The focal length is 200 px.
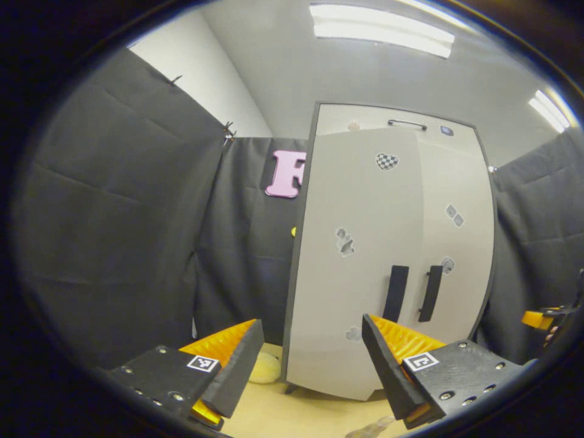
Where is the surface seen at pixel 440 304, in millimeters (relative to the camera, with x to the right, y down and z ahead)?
(367, 248, 332)

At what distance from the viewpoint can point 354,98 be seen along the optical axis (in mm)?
1811

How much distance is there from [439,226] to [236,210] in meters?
0.938

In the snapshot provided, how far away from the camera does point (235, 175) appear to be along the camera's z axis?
1.085 metres

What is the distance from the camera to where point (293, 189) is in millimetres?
1046

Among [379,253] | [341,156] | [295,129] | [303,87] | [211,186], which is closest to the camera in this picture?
[379,253]

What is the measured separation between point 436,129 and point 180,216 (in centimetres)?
113.0

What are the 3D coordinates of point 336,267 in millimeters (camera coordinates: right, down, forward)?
(97, 121, 401)

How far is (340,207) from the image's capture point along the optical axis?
0.422 metres

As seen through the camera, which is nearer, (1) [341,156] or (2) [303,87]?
(1) [341,156]

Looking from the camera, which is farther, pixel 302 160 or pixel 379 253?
pixel 302 160

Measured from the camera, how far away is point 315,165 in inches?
18.14

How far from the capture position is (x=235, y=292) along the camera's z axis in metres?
0.910

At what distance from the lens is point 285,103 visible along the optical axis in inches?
83.04

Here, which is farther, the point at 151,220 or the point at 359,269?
the point at 151,220

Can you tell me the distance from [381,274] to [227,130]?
134.4 cm

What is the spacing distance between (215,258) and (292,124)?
2.500 metres

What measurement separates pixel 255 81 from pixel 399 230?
2371mm

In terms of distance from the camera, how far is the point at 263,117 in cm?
239.8

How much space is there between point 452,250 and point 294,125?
2835 mm

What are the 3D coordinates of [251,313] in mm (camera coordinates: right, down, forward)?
(-225, 561, 886)

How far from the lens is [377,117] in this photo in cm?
44.1

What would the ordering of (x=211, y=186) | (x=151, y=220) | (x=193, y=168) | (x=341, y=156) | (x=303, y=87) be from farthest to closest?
(x=303, y=87)
(x=211, y=186)
(x=193, y=168)
(x=151, y=220)
(x=341, y=156)
